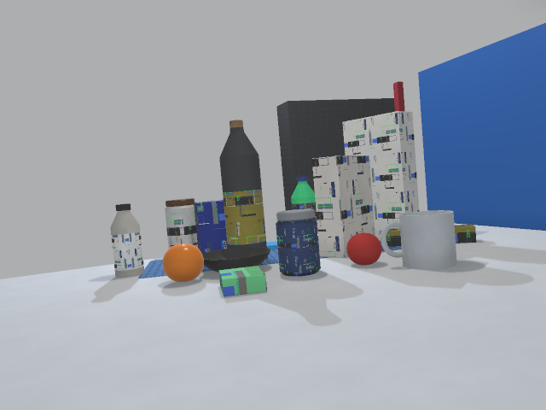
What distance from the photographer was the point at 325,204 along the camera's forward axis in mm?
992

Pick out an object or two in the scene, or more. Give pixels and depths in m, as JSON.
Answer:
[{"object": "jar", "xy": [298, 243], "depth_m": 0.822}, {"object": "mug", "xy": [425, 239], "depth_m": 0.792}, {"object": "bottle", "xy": [242, 190], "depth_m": 1.007}, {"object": "box", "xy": [211, 225], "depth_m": 1.096}]

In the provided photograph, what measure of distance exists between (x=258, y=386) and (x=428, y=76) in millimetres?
1268

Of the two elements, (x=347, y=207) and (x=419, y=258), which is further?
(x=347, y=207)

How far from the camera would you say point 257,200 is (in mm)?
1022

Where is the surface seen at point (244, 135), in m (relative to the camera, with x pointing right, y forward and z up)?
(-0.063, 1.032, 0.153)

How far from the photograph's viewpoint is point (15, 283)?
101.3 cm

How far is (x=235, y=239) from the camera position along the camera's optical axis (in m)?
1.017

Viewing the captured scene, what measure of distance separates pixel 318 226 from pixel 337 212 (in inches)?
2.22

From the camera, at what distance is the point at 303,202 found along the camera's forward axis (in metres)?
1.245

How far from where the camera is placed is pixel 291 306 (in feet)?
2.103

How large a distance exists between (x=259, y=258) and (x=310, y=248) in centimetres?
11.6

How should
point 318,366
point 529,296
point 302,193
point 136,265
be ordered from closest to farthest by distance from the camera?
point 318,366 < point 529,296 < point 136,265 < point 302,193

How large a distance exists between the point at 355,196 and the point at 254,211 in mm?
223

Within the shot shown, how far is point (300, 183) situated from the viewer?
49.77 inches

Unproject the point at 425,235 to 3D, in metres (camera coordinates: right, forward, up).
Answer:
(0.257, 0.792, -0.051)

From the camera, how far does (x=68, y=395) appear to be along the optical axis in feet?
1.352

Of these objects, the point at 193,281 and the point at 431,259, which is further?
the point at 193,281
